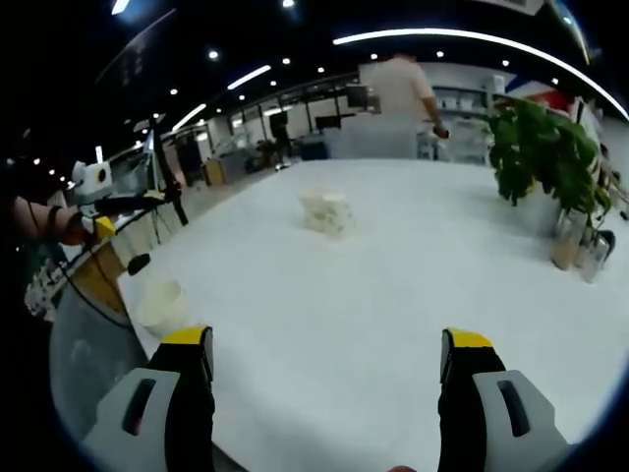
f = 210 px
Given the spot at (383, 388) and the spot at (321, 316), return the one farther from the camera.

The spot at (321, 316)

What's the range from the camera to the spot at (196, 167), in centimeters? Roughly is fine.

540 cm

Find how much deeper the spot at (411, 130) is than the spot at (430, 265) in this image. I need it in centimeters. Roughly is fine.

61 cm

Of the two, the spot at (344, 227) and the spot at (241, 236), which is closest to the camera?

The spot at (344, 227)

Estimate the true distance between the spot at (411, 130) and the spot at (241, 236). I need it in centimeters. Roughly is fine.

97 cm

